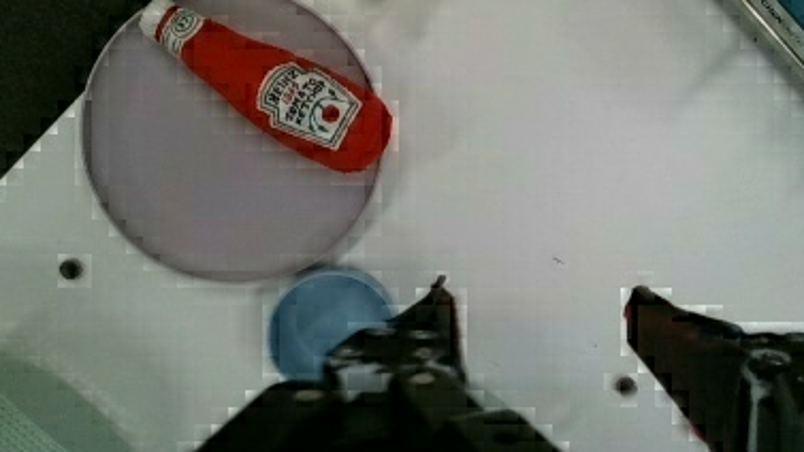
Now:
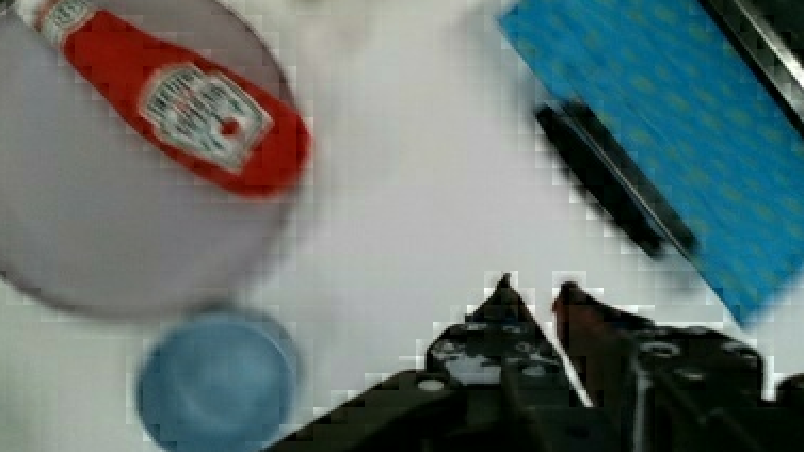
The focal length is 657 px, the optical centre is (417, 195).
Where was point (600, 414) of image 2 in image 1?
on the gripper
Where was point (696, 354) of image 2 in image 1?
on the gripper
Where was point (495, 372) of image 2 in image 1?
on the gripper
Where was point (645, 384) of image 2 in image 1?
on the gripper
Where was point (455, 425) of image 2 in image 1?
on the gripper
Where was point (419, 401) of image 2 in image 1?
on the gripper
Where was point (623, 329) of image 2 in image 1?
on the gripper
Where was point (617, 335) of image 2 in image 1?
on the gripper
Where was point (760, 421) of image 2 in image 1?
on the gripper
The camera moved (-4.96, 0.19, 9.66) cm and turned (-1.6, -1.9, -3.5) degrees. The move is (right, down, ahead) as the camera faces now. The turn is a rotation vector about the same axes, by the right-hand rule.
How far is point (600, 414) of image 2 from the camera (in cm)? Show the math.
Same point in image 1: it moves with the camera, so can't triangulate
Depth by eye ≈ 8.9 cm
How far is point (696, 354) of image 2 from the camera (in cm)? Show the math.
Same point in image 1: it moves with the camera, so can't triangulate
Depth by eye ≈ 12.2 cm
